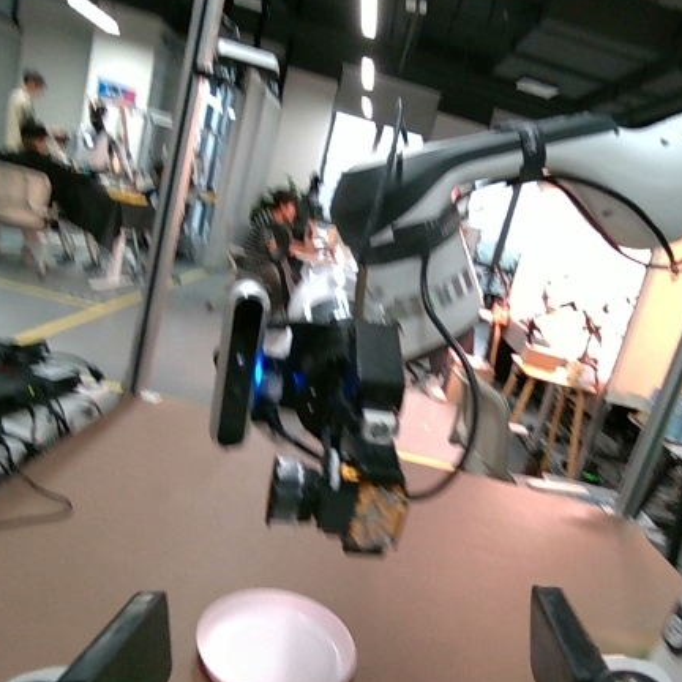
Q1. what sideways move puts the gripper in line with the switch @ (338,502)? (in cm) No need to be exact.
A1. Approximately 3cm left.

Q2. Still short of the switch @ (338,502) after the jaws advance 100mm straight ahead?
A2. yes

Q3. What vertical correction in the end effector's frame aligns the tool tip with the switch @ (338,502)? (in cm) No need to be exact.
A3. The gripper should go 5cm down.

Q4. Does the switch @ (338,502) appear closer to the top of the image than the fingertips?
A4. Yes.

